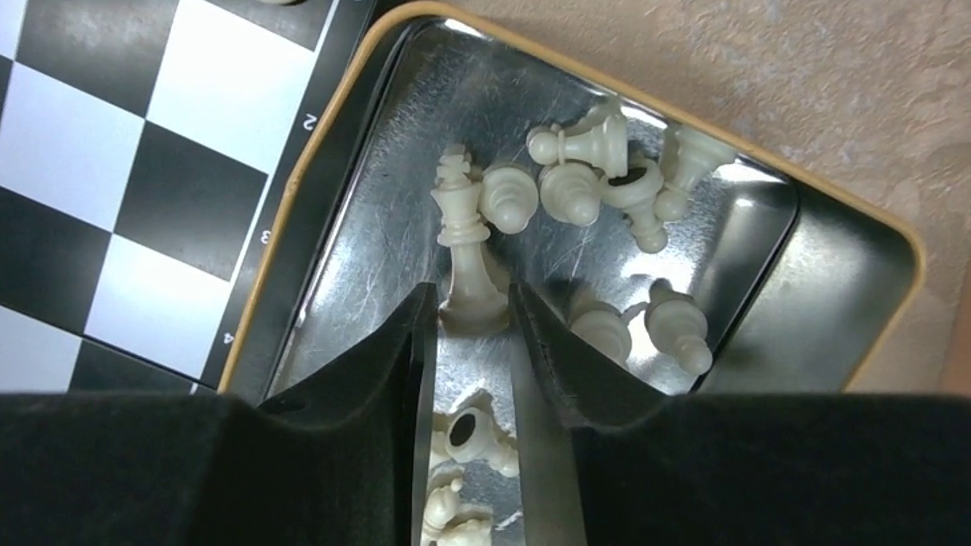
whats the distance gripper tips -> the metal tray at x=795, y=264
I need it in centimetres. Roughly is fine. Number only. 9
